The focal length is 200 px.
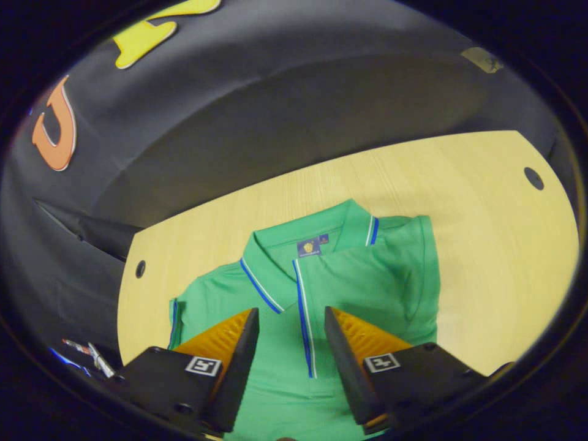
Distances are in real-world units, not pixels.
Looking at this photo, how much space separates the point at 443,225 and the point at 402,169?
0.11m

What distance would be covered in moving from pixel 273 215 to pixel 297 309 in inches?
5.92

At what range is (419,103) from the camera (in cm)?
18.6

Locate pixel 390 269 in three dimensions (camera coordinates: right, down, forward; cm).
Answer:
(9.7, 5.4, 17.4)

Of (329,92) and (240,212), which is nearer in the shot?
(329,92)

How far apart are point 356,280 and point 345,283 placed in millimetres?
12

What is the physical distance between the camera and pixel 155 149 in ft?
0.77

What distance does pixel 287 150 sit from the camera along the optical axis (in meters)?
0.28

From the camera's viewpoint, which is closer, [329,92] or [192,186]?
[329,92]

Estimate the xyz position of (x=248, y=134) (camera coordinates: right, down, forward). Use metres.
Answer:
(-0.062, -0.135, 0.242)

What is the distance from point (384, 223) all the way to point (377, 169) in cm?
9.8

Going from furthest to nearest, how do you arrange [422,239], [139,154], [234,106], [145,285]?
[145,285] → [139,154] → [234,106] → [422,239]

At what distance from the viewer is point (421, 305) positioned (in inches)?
5.49

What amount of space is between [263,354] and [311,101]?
33.7 cm

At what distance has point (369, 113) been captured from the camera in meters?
0.21

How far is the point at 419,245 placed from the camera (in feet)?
0.56

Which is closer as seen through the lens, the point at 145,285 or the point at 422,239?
the point at 422,239

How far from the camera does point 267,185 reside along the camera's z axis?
0.32 m

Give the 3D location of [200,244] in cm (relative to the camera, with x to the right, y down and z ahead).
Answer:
(-15.9, 4.6, 30.6)

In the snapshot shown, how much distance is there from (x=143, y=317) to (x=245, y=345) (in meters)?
0.37

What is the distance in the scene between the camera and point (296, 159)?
0.29 meters

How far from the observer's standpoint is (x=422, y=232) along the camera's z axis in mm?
174

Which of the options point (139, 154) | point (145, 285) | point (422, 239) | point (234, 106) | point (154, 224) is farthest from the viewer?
point (154, 224)
